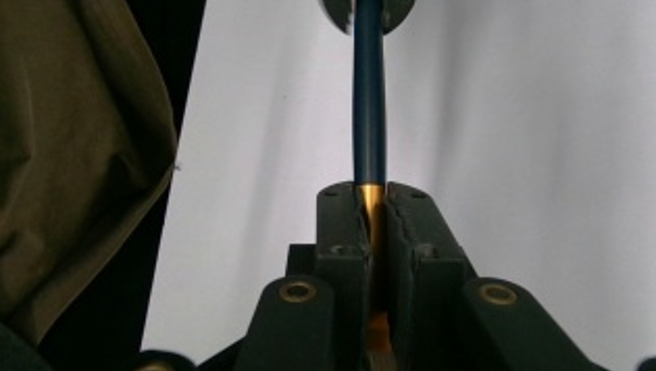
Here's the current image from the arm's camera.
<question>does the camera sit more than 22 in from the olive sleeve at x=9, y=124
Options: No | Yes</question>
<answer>No</answer>
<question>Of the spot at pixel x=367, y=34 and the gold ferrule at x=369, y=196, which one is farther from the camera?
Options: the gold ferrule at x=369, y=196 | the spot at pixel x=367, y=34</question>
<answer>the spot at pixel x=367, y=34</answer>
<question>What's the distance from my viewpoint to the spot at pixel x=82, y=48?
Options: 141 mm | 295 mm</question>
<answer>295 mm</answer>
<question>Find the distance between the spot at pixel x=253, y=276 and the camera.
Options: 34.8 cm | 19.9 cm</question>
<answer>19.9 cm</answer>
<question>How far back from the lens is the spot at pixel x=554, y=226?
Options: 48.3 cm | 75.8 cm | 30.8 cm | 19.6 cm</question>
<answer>19.6 cm</answer>
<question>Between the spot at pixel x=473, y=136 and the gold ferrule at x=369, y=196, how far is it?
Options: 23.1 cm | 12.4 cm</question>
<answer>12.4 cm</answer>
